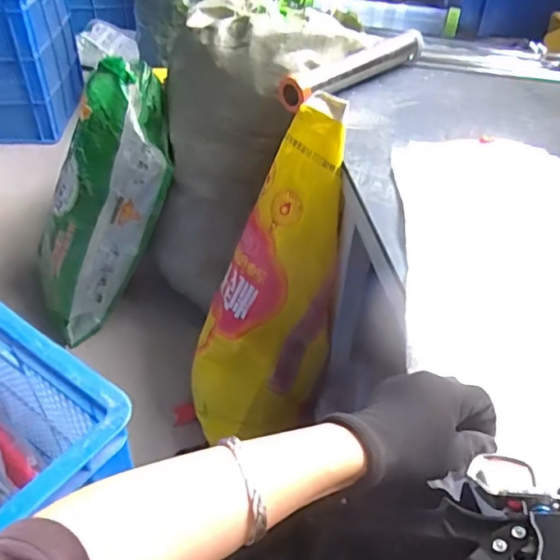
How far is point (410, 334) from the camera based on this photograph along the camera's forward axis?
545 millimetres

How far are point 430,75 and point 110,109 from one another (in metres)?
0.63

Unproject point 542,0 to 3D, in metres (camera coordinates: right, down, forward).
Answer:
(0.552, -0.588, 1.108)

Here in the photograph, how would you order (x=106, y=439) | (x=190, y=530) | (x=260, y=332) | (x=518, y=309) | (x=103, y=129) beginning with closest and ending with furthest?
(x=190, y=530), (x=106, y=439), (x=518, y=309), (x=260, y=332), (x=103, y=129)

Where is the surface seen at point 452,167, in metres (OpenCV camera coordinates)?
(0.249, -0.164, 0.764)

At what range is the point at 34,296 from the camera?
1292mm

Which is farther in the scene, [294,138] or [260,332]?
[260,332]

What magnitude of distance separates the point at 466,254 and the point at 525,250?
0.08 metres

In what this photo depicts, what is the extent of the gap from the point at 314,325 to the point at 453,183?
1.098 feet

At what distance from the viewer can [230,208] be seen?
3.458 ft

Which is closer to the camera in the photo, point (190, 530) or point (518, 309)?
point (190, 530)

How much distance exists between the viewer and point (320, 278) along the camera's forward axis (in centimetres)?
87.9

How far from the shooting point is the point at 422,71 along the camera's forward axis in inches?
41.44

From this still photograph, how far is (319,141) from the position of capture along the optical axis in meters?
0.80

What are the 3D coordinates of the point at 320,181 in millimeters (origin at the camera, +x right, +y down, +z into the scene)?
(63, -151, 814)

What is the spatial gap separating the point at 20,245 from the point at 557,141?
1.38m

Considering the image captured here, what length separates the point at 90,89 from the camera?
3.434 ft

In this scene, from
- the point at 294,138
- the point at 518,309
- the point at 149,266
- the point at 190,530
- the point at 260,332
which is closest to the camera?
the point at 190,530

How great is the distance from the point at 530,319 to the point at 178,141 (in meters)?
0.75

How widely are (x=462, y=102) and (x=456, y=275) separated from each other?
0.47 meters

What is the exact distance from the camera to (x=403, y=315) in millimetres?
564

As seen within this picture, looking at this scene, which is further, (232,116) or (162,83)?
(162,83)

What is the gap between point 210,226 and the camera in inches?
42.99
